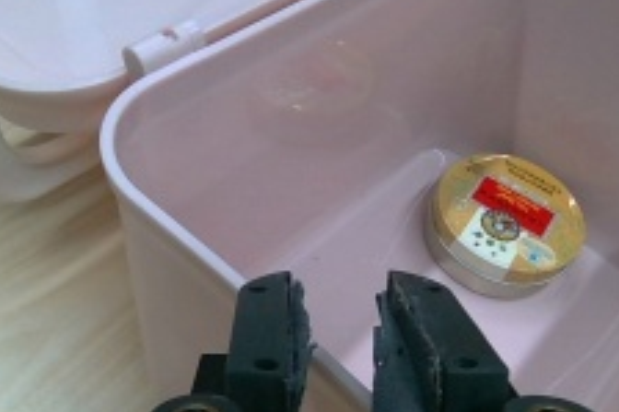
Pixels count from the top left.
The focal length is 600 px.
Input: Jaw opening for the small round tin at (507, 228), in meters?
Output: 0.068 meters
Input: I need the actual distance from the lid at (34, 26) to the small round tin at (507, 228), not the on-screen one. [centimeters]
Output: 20.4 centimeters
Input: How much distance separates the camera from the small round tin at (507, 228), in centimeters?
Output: 26.6 centimeters
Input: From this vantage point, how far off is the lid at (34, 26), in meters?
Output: 0.202 meters
